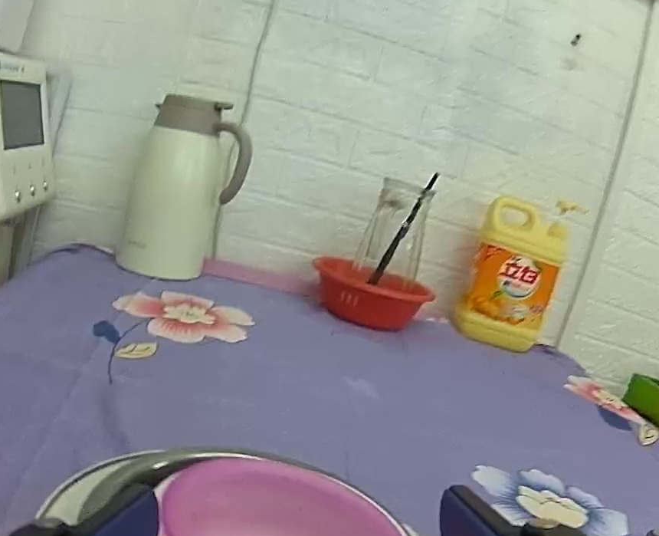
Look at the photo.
<question>Depth of the spot at pixel (x=363, y=166) from the viewer?
[a] 170.3 centimeters
[b] 93.1 centimeters</question>
<answer>b</answer>
<question>What is the depth value of the spot at pixel (x=250, y=101)?
[a] 378.9 centimeters
[b] 88.2 centimeters
[c] 182.8 centimeters</question>
<answer>b</answer>
<question>What is the direct line distance between the spot at pixel (x=28, y=75) and the spot at pixel (x=536, y=265)?
[a] 135.4 centimeters
[b] 83.0 centimeters</question>
<answer>b</answer>
<question>Camera distance of the spot at pixel (x=464, y=294)?
[a] 23.0 centimeters
[b] 93.4 centimeters
[c] 46.3 centimeters
[d] 188.0 centimeters</question>
<answer>b</answer>
